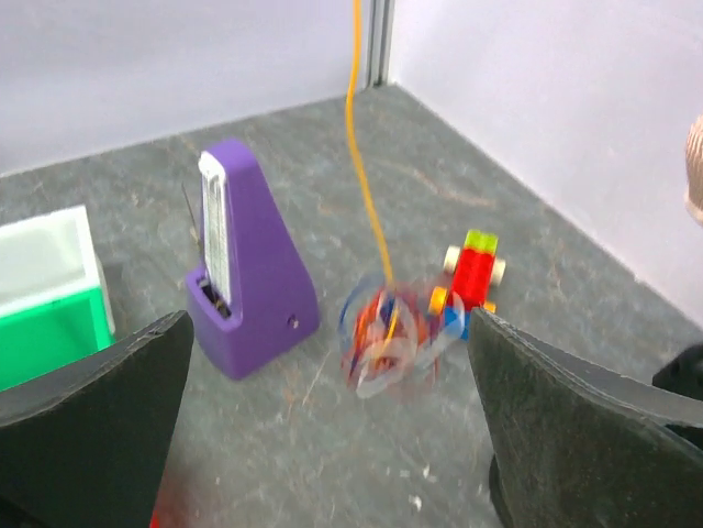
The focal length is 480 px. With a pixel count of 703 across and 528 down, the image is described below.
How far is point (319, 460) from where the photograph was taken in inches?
15.05

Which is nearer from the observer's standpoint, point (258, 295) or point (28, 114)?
point (258, 295)

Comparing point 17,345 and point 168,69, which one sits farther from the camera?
point 168,69

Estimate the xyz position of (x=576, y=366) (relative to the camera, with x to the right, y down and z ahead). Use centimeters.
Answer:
(4.5, 2.1, 9.8)

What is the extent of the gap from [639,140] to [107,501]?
562 mm

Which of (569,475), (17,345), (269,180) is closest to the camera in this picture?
(569,475)

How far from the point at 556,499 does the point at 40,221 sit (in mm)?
504

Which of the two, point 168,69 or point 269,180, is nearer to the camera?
point 269,180

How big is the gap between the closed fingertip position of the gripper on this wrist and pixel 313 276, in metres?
0.371

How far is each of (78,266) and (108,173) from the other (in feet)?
0.627

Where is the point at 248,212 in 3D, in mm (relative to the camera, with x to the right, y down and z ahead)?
(-75, -37, 344)

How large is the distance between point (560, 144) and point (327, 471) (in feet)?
1.521

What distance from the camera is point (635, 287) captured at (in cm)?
52.8

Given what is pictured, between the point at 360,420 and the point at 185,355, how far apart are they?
0.294 meters

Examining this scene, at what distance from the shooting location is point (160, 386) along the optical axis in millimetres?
120

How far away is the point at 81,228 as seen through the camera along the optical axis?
444 mm

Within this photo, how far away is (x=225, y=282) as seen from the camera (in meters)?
0.384

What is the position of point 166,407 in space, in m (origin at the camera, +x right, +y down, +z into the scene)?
(-0.049, 0.038, 0.123)

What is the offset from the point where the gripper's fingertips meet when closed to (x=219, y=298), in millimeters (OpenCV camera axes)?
(-109, 13, 262)

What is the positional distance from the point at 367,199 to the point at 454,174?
0.139 meters

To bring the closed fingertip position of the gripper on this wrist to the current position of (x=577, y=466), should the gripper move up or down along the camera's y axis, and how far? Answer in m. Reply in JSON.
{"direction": "down", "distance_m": 0.018}

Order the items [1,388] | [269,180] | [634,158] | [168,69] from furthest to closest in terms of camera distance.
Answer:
1. [168,69]
2. [269,180]
3. [634,158]
4. [1,388]

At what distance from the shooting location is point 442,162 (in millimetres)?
678

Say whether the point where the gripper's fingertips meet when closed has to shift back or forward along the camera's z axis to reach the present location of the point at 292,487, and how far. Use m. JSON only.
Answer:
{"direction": "forward", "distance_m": 0.217}

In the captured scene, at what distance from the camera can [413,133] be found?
2.391 feet

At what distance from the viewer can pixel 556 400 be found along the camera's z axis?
0.093m

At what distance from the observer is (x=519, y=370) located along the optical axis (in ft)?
0.362
